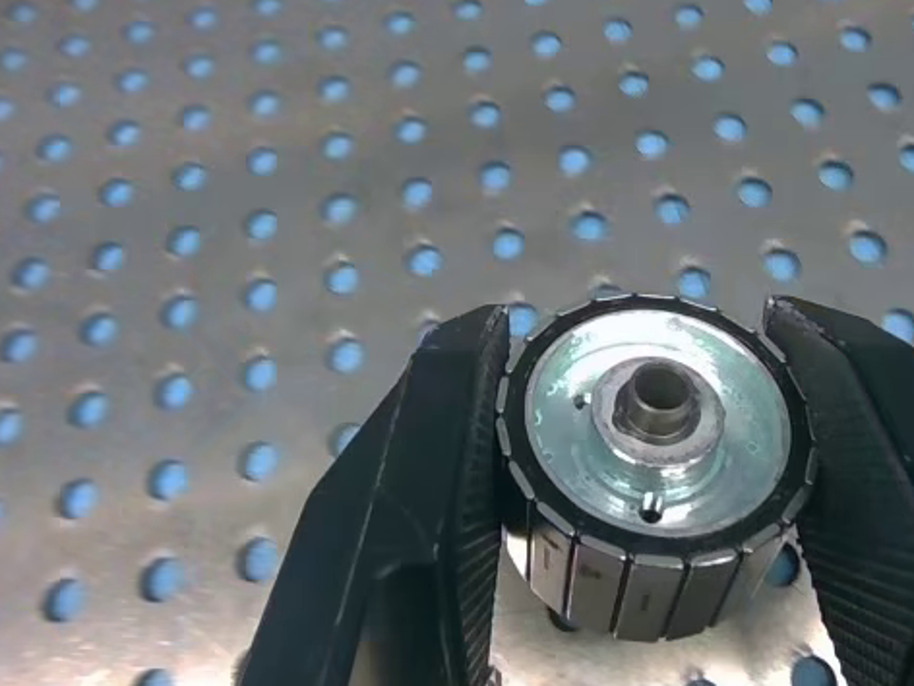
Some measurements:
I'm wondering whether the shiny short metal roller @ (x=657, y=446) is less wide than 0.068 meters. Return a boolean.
True
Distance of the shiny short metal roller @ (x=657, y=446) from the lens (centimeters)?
Approx. 7.9 centimeters
